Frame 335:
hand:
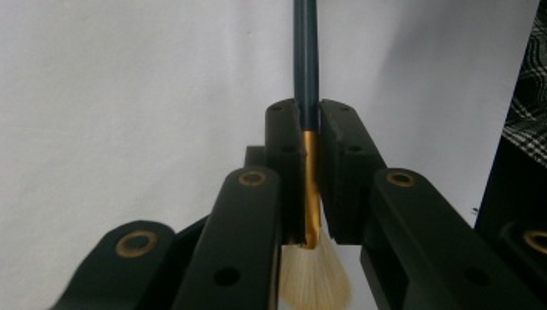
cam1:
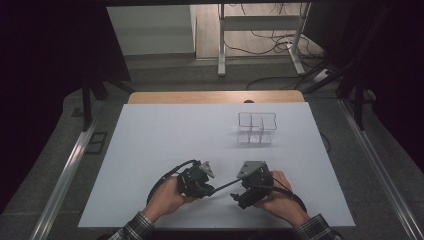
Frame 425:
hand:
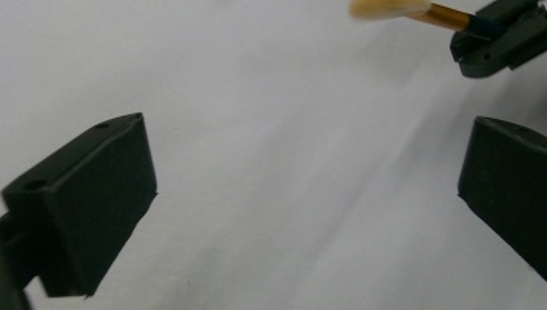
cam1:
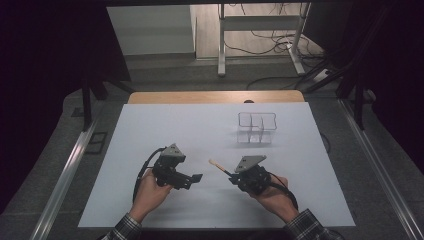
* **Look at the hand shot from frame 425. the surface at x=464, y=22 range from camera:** 5.5 inches
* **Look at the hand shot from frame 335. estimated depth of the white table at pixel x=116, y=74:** 5.6 inches
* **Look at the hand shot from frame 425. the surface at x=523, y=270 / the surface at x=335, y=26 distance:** 7.7 inches
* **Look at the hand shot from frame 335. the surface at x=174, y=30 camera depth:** 5.8 inches
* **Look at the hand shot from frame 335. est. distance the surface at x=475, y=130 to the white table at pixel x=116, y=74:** 6.5 inches
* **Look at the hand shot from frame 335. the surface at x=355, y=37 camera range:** 6.2 inches
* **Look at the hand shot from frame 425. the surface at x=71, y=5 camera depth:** 8.4 inches
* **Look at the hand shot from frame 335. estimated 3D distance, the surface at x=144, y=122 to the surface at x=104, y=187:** 1.2 inches
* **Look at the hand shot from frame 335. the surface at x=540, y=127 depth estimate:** 8.9 inches
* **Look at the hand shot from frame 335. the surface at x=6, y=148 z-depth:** 5.3 inches
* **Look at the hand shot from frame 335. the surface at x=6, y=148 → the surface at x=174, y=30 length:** 3.2 inches
